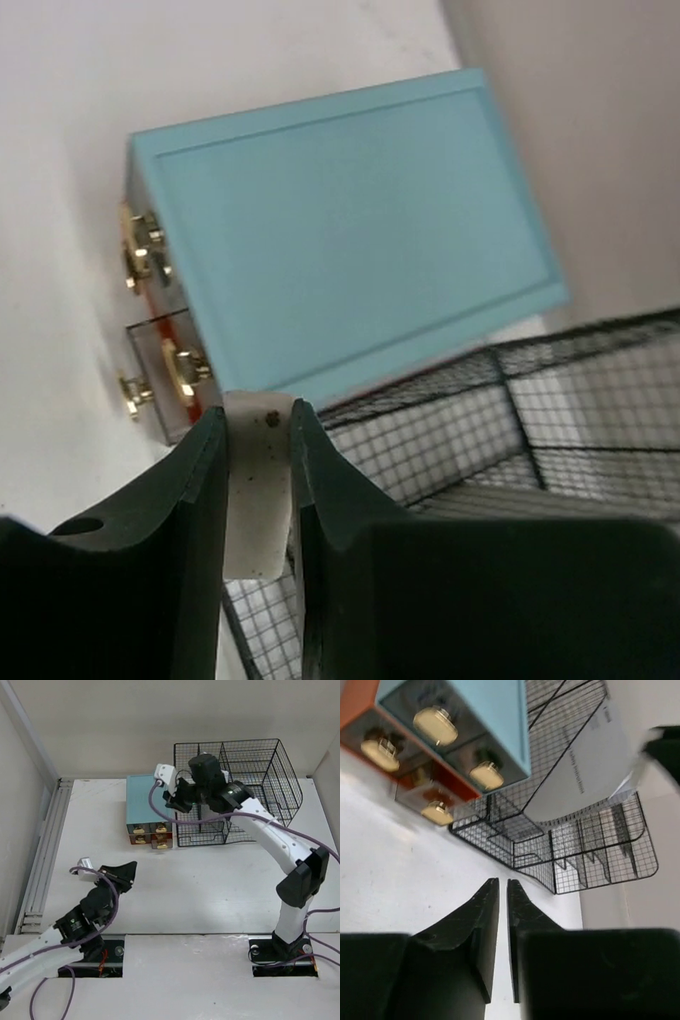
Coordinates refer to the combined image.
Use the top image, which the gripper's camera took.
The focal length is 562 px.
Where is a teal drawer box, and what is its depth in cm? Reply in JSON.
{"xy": [336, 241], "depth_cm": 31.0}
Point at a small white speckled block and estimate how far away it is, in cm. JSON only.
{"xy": [255, 489], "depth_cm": 14.4}
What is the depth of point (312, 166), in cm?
31.1
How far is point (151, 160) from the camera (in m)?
0.28
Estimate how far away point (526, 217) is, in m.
0.35
